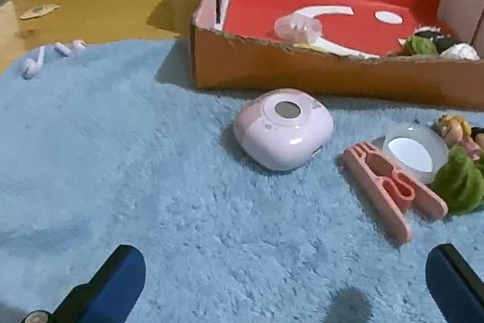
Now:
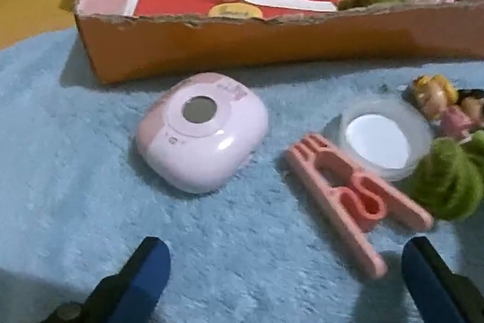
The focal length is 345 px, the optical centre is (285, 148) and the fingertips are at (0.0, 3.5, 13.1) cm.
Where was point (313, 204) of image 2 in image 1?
[361, 190]
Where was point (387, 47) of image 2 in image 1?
[421, 93]
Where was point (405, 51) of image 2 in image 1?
[434, 98]
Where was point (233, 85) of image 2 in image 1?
[311, 99]
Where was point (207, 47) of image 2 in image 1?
[289, 72]
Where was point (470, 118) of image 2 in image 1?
[480, 146]
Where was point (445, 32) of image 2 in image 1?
[466, 85]
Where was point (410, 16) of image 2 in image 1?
[440, 67]
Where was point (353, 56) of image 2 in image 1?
[395, 97]
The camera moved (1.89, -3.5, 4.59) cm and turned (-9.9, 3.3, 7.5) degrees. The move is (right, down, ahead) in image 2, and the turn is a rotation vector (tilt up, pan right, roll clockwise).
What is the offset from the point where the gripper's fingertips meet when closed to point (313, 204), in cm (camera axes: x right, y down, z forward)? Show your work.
Match in image 1: (361, 190)
Lens distortion: small
With the camera's turn undone = (361, 190) rotated by (9.9, -3.3, -7.5) degrees = (341, 121)
Disparity in y = 121 − 204 = -83 px
Pixels from centre = 121 − 148 = -27 px
Depth = (focal length × move down − pixels from centre × move ahead) / disparity = (345 × (-3.5) − (-27) × 4.59) / (-83) = (-1207.5 − (-123.93)) / (-83) = -1083.57 / (-83) = 13.1 cm
Right of the camera = (x − centre x) × depth / focal length = (313 − 285) × 13.1 / 345 = 1.1 cm
Down from the camera = (y − centre y) × depth / focal length = (204 − 148) × 13.1 / 345 = 2.1 cm
From the fingertips = (right, down, depth) − fingertips = (1.1, 2.1, 13.1) − (0.0, 3.5, 13.1) = (1.1, -1.4, 0.0) cm
Would closing now pinch that exact spot? maybe
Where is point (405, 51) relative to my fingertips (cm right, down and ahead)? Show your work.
Match in image 1: (434, 98)
Lens distortion: significant, but it mostly cancels in the depth
With the camera's turn undone = (434, 98) rotated by (9.9, -3.3, -7.5) degrees = (405, 18)
Disparity in y = 18 − 51 = -33 px
Pixels from centre = 18 − 148 = -130 px
Depth = (focal length × move down − pixels from centre × move ahead) / disparity = (345 × (-3.5) − (-130) × 4.59) / (-33) = (-1207.5 − (-596.7)) / (-33) = -610.8 / (-33) = 18.5 cm
Right of the camera ≈ 7.0 cm
Down from the camera ≈ -5.6 cm
From the fingertips = (right, down, depth) − fingertips = (7.0, -5.6, 18.5) − (0.0, 3.5, 13.1) = (7.0, -9.1, 5.4) cm
Would closing now pinch that exact spot? no
